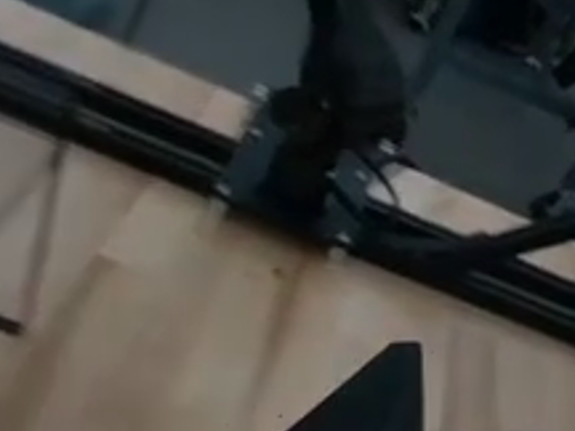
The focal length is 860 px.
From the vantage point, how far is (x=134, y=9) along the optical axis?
2.947 metres

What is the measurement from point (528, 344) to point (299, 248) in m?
0.221

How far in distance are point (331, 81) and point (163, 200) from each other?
0.586 feet

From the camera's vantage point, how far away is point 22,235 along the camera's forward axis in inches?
26.25

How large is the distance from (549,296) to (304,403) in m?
0.301

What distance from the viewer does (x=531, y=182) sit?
2819 millimetres

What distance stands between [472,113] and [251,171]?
244.5 cm

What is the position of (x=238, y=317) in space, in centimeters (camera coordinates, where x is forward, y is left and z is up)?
(66.4, 3.4, -7.7)

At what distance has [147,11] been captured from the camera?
2.971m

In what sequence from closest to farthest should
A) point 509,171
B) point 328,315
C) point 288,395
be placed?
point 288,395 < point 328,315 < point 509,171

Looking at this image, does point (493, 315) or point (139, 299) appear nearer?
point (139, 299)

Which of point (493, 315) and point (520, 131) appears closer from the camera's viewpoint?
point (493, 315)

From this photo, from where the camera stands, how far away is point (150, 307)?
2.117 feet

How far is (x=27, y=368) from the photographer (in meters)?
0.572

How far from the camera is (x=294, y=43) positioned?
10.371 feet

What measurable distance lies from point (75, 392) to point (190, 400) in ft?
0.232

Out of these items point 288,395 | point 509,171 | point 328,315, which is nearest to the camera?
point 288,395

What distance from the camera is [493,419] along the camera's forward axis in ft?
2.162

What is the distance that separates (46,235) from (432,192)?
395mm

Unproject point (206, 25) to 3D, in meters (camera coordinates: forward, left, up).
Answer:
(3.051, 0.260, 0.643)

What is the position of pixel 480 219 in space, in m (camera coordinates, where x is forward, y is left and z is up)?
(0.891, -0.203, -0.004)

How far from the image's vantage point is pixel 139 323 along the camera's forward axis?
63.0 centimetres

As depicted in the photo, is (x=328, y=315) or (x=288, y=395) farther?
(x=328, y=315)
